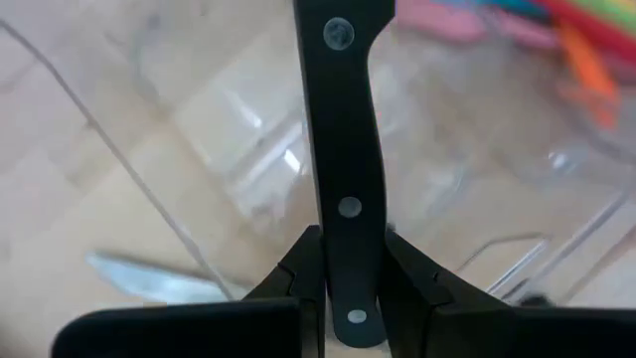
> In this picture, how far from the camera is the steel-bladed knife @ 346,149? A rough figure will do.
8 cm
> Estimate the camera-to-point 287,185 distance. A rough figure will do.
22 cm
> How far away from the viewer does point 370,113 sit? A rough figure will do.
7 cm
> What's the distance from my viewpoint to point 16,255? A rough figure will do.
21 cm
